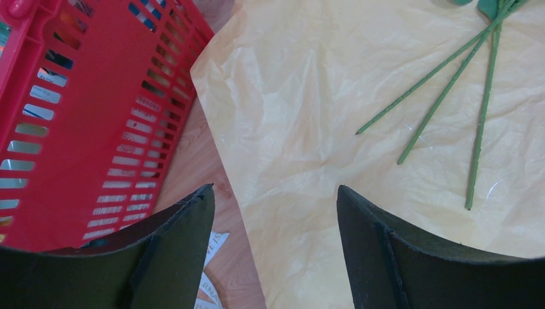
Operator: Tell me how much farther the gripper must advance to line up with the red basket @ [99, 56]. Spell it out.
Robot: fifteen centimetres
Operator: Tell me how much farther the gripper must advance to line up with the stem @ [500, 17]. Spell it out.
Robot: twenty-two centimetres
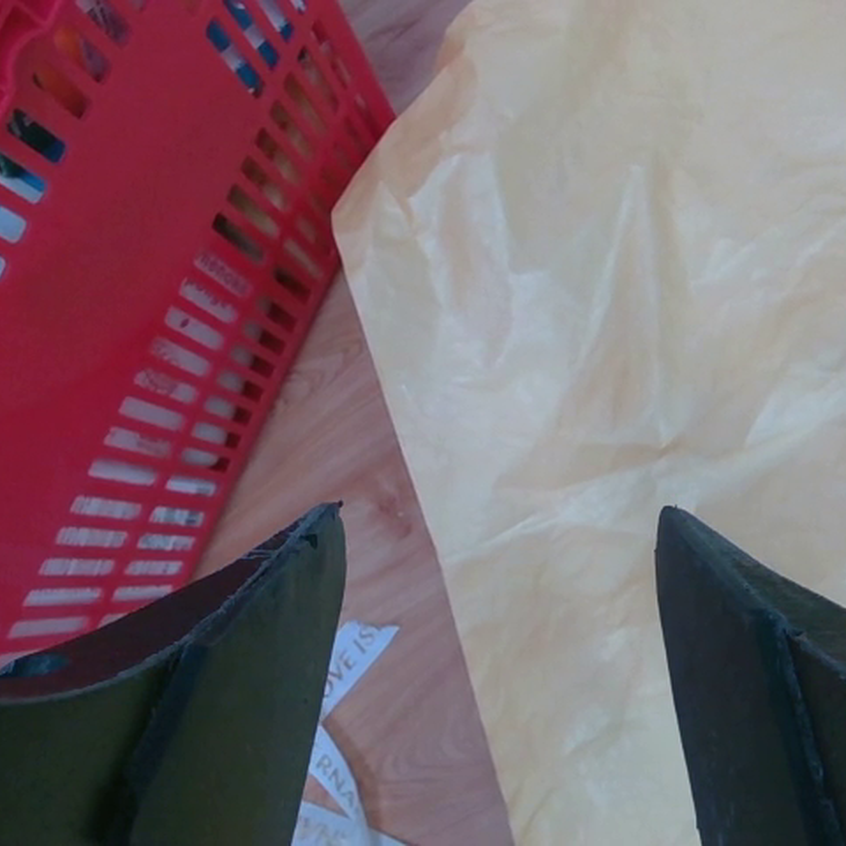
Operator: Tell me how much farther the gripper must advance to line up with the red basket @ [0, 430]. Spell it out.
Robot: ten centimetres
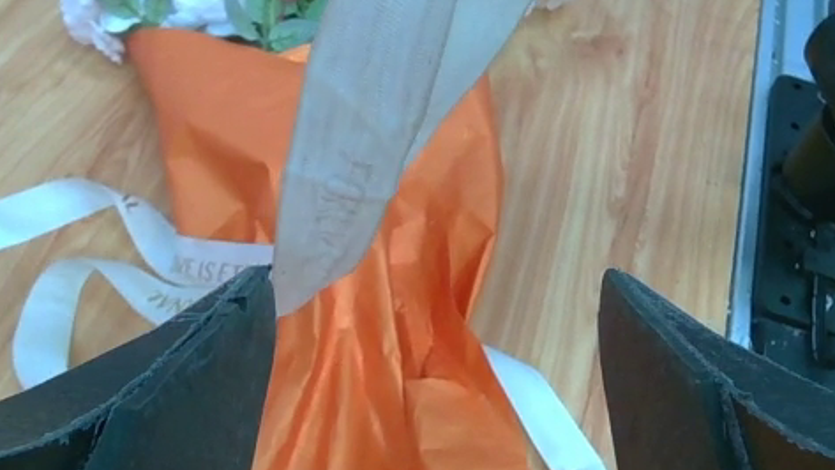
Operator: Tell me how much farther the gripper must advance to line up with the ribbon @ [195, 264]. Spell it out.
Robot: thirteen centimetres
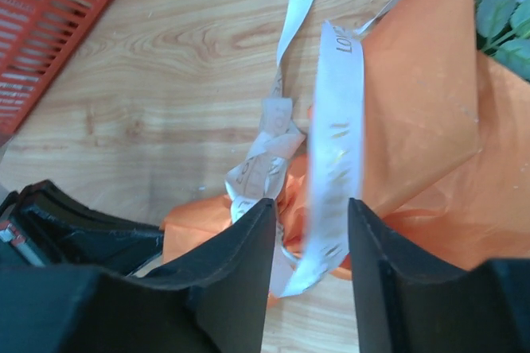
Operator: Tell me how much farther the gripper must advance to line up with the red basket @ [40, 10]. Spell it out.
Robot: twenty-nine centimetres
